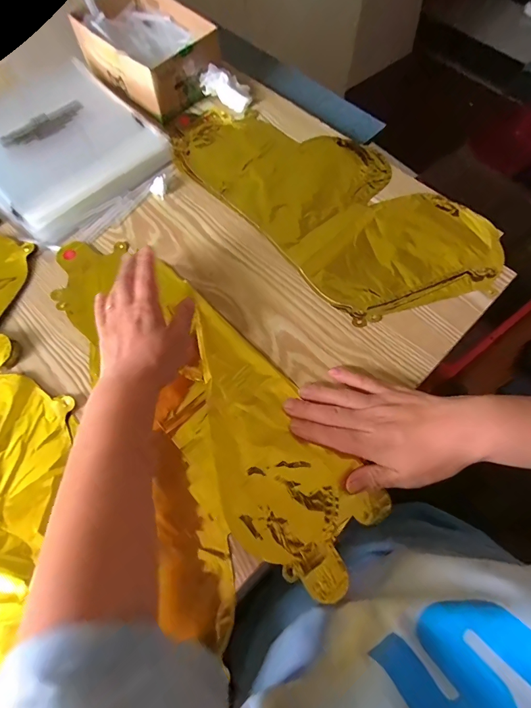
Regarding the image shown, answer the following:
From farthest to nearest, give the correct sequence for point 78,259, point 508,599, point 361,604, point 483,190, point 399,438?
point 483,190 > point 78,259 > point 399,438 > point 361,604 > point 508,599

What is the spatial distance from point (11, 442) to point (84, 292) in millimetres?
178

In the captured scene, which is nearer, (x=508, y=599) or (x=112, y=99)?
(x=508, y=599)

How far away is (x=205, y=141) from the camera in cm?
53.0

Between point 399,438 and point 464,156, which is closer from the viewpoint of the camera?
point 399,438

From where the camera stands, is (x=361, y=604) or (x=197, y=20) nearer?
(x=361, y=604)

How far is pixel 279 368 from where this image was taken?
390 millimetres

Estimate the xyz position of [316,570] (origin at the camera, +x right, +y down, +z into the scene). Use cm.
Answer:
(4.3, 18.1, 30.6)

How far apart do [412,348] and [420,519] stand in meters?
0.209

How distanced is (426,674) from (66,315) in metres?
0.443

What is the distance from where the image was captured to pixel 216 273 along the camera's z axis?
0.442 m

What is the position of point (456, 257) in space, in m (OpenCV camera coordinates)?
(0.225, -0.113, 0.443)

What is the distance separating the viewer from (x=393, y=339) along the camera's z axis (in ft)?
1.325

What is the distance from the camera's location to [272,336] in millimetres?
406

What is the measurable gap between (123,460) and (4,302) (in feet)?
0.904

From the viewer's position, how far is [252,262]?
0.445 m

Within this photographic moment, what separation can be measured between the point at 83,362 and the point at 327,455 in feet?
0.901

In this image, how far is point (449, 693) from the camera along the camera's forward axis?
176 mm

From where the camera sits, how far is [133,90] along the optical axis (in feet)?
1.785

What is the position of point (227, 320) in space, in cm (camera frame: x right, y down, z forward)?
(-4.1, -3.7, 41.3)

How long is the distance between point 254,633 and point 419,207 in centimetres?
53.6

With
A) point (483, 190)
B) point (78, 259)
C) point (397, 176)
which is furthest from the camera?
point (483, 190)

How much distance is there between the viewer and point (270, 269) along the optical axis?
1.446 feet
